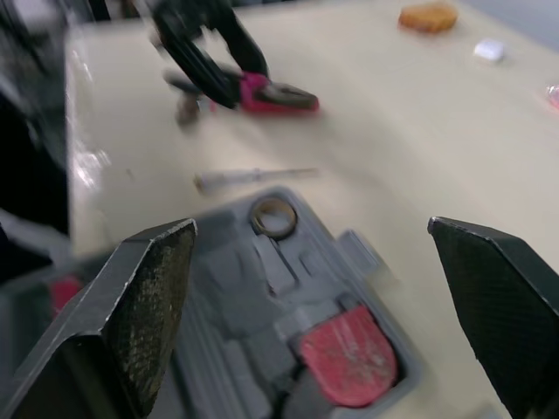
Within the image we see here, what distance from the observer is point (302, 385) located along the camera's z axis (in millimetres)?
219

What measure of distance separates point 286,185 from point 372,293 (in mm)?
142

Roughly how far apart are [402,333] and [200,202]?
0.22 metres

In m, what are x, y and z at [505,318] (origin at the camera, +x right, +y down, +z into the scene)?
(0.045, 0.022, 0.068)

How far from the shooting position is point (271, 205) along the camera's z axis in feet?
1.03

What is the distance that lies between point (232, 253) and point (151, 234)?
216mm

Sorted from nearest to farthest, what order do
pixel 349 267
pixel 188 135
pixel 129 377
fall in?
1. pixel 129 377
2. pixel 349 267
3. pixel 188 135

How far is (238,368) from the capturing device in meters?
0.23

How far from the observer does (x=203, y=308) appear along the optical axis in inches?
10.00

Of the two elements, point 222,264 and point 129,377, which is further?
point 222,264

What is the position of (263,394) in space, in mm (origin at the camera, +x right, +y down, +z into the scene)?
(-11, 118, 216)

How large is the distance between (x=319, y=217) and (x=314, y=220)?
0.01 metres

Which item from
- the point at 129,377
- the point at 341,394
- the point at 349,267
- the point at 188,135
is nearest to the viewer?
the point at 129,377

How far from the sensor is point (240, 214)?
1.015 ft

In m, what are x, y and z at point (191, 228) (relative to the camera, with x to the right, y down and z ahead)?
(-0.026, 0.005, 0.102)

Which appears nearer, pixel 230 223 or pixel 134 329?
pixel 134 329

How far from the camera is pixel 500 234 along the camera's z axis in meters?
0.08

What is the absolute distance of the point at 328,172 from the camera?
0.37 metres

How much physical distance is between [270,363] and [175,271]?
176 mm

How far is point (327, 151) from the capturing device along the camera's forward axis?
15.67 inches

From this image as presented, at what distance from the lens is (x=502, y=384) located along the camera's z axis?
0.229 feet

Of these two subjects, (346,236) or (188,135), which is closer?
(346,236)

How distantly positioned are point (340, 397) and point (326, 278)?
0.09m
